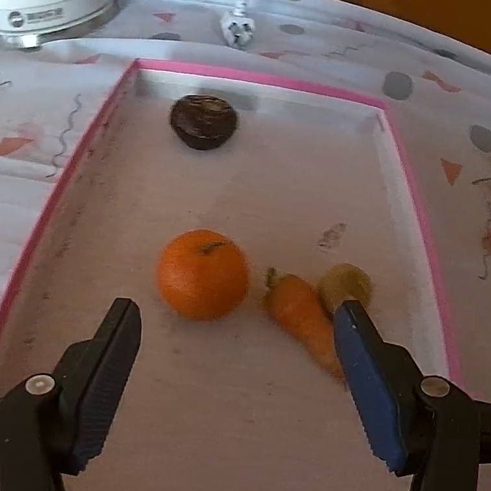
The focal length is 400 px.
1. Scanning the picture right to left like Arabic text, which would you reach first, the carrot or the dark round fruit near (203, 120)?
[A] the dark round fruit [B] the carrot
[B] the carrot
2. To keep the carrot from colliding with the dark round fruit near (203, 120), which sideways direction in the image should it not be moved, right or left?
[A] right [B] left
[B] left
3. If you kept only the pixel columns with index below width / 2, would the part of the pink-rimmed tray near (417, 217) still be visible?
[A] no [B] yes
[A] no
